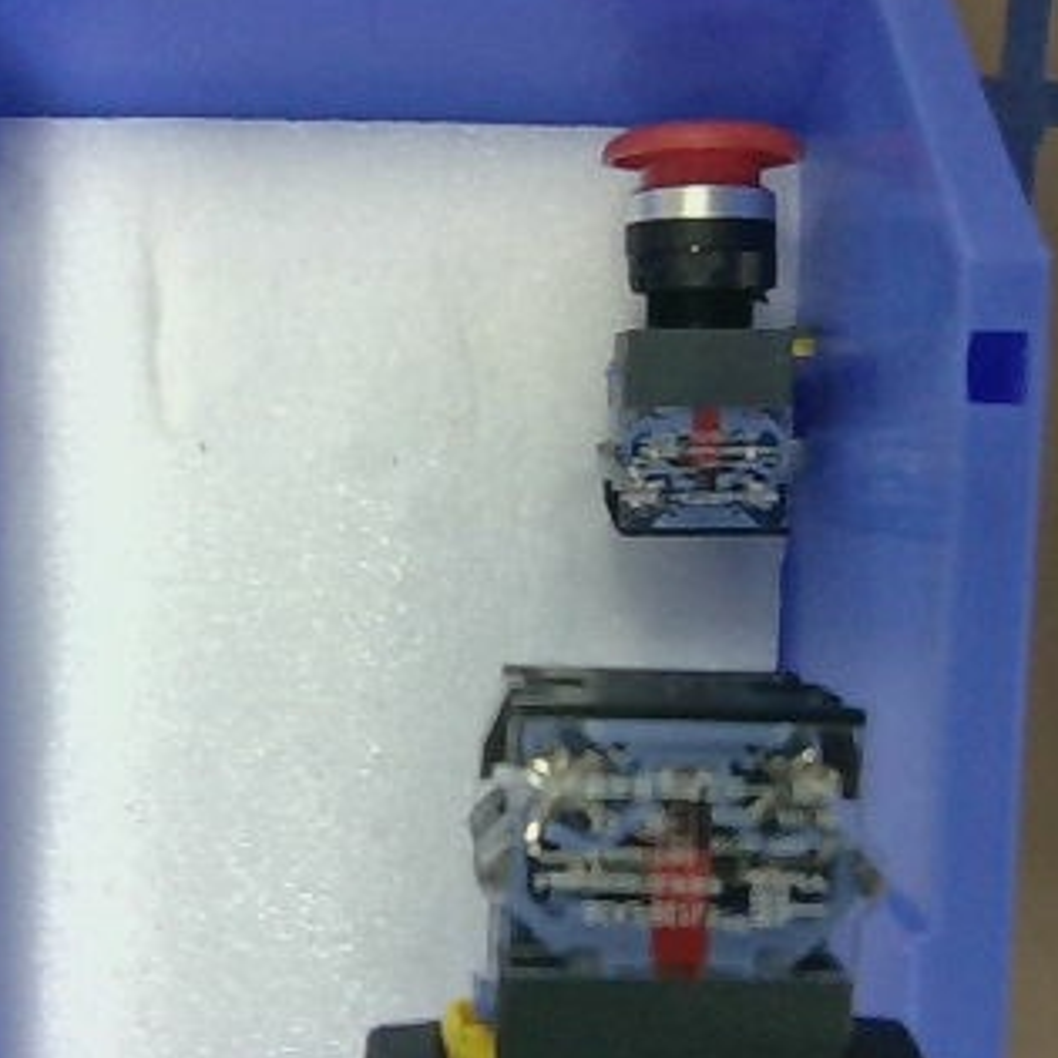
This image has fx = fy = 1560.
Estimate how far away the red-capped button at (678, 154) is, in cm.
30.6
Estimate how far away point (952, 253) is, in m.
0.222
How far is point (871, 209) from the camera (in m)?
0.266
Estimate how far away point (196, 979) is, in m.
0.326
